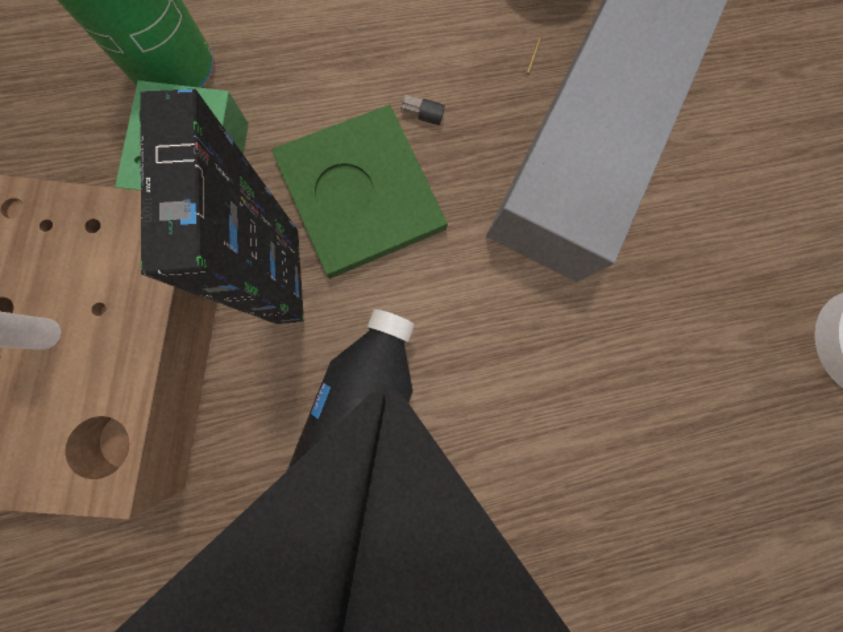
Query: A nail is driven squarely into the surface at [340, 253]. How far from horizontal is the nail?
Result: about 90°
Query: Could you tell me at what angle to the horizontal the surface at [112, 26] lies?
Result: about 90°
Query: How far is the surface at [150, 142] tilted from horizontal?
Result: about 0°
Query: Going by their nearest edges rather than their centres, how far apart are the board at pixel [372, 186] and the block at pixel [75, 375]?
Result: about 2 inches
